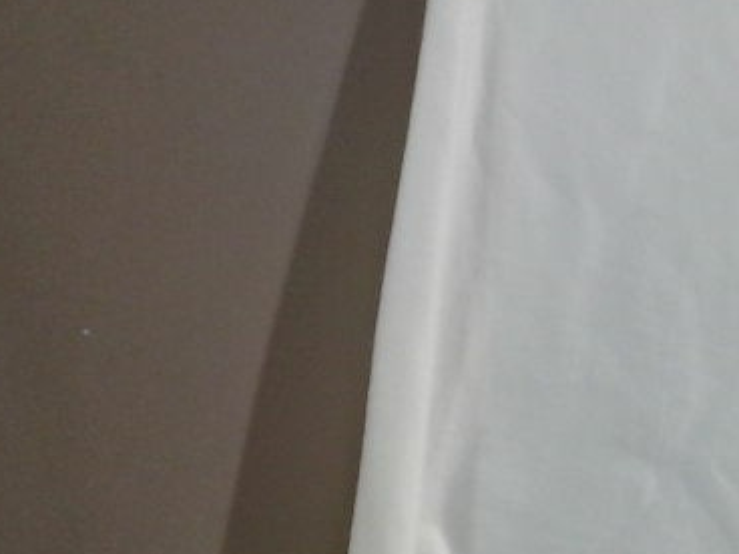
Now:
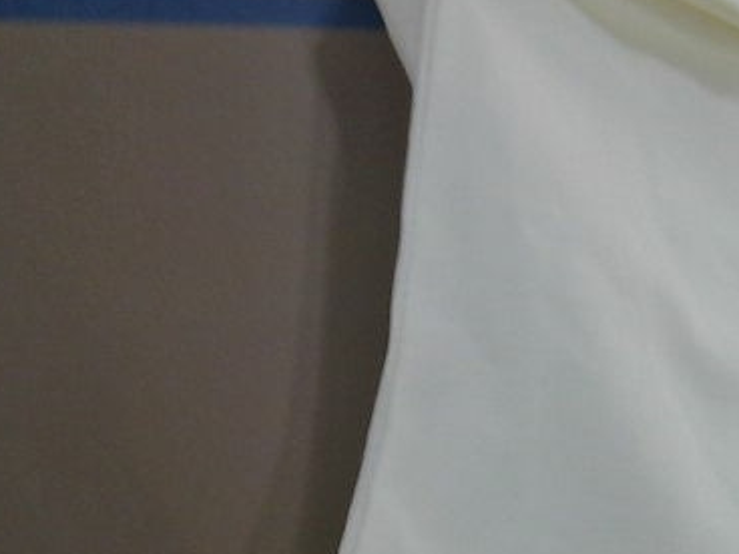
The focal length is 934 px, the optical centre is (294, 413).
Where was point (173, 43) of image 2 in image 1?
out of view
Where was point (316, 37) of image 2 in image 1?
out of view
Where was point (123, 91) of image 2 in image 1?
out of view
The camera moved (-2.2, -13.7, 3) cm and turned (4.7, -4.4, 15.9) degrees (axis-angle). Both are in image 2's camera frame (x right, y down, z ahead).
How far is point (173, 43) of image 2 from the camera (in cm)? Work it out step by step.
Same point in image 1: out of view, so can't triangulate
Depth by eye ≈ 23.8 cm
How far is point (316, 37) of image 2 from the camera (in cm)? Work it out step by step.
Same point in image 1: out of view, so can't triangulate
Depth by eye ≈ 24.2 cm
